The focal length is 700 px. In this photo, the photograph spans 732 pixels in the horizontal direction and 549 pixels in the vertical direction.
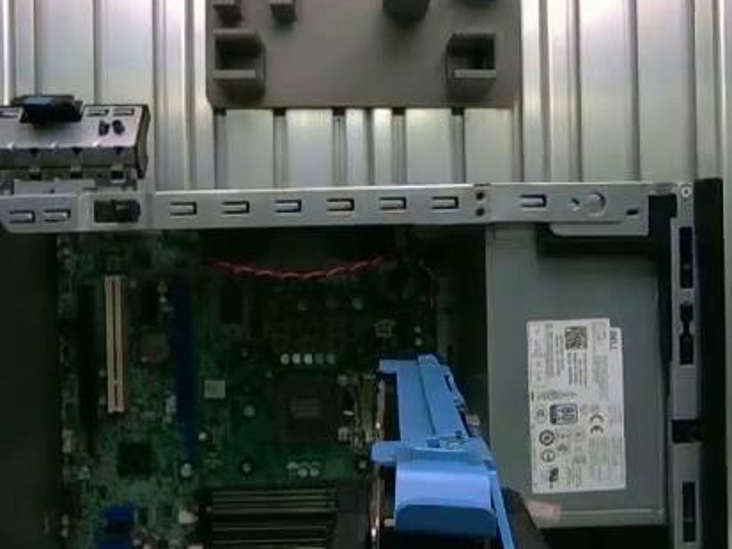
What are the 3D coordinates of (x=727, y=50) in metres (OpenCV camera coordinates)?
(0.248, -0.154, 0.466)

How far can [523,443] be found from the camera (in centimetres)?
31.5

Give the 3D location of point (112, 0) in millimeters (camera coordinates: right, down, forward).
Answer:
(-170, -184, 465)

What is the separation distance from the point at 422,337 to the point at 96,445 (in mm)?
220

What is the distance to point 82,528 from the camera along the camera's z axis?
45.8 cm

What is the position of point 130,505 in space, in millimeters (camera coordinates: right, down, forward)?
(-150, 147, 454)

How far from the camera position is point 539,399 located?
1.029 feet

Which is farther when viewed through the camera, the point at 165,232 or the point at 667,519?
the point at 165,232

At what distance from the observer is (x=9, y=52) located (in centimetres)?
46.6

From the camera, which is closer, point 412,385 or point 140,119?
point 412,385

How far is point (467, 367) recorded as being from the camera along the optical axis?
38.4 cm

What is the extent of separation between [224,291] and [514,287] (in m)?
0.21

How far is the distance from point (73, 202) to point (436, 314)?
0.23 meters

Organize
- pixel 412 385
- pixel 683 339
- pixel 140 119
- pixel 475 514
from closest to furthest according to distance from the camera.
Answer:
pixel 475 514, pixel 412 385, pixel 683 339, pixel 140 119

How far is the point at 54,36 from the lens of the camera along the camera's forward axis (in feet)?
1.53

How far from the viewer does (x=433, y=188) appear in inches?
11.59

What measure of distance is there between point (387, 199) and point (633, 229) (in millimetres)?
107

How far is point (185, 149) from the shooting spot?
0.47 m

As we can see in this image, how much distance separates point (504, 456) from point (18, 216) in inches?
9.20

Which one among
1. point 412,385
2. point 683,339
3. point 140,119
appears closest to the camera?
point 412,385

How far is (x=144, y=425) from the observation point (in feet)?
1.49

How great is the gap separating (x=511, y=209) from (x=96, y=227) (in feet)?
0.57
